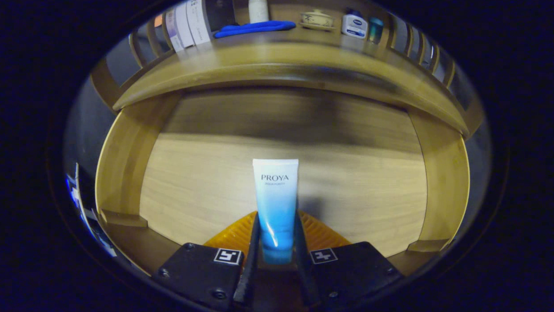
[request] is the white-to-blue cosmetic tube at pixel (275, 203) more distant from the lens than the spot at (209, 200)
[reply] nope
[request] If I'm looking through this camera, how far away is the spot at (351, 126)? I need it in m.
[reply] 0.189 meters
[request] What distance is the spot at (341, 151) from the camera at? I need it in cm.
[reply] 17.2 centimeters
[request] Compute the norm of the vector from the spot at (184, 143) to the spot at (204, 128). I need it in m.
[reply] 0.042 meters
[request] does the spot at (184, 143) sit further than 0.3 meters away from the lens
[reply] nope
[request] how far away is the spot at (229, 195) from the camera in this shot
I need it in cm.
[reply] 15.4 centimeters
